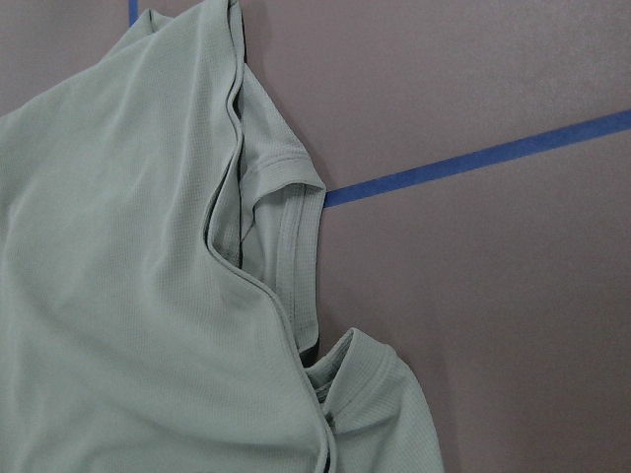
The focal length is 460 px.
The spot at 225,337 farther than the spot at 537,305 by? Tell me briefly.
Estimated 63 millimetres.
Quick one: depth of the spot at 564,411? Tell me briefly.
Somewhere near 214 millimetres.
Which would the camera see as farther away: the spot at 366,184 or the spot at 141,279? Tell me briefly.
Farther: the spot at 141,279
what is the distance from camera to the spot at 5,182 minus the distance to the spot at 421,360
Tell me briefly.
The spot at 5,182 is 170 millimetres farther back.
